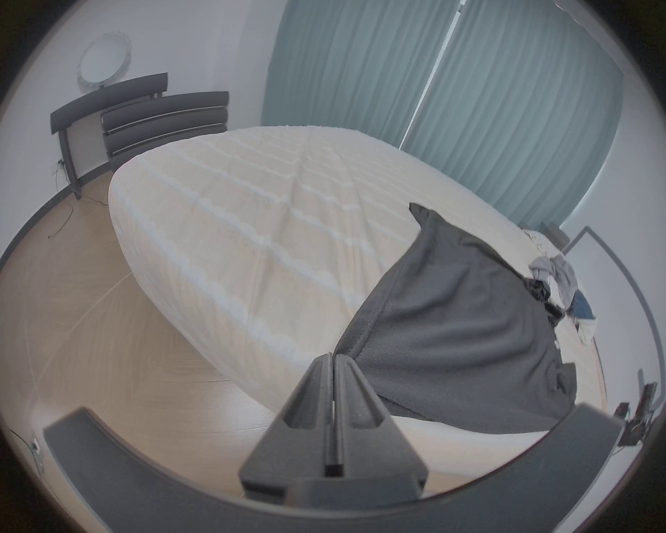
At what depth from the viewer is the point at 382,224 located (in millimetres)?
279

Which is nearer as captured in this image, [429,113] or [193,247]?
[193,247]

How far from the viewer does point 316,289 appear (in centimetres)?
17.1

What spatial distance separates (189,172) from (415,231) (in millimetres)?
409

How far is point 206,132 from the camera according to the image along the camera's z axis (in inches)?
49.44

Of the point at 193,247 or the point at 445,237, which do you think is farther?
the point at 445,237

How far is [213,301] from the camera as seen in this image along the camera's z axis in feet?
0.46

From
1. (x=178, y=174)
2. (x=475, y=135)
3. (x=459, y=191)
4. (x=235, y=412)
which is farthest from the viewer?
(x=475, y=135)

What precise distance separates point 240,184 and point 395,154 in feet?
2.98

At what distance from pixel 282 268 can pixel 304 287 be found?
0.03 meters

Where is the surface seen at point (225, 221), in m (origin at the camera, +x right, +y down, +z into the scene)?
(-0.127, -0.053, 0.192)

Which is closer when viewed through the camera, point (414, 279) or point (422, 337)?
point (422, 337)

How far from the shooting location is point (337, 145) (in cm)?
57.7

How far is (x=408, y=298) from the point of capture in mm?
177

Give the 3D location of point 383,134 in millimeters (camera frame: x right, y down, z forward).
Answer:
(444, -1152, 1330)

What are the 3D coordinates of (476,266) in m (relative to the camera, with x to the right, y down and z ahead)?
(0.259, 0.000, 0.270)

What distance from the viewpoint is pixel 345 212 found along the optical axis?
0.27 meters

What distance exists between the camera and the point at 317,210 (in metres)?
0.25

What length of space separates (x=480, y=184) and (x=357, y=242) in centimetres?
168.5

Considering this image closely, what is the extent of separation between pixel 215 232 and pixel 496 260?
1.741ft

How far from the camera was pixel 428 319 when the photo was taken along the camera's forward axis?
170mm

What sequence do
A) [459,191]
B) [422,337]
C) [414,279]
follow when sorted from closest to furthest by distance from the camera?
[422,337] < [414,279] < [459,191]

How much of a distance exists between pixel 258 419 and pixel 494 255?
70.3 centimetres
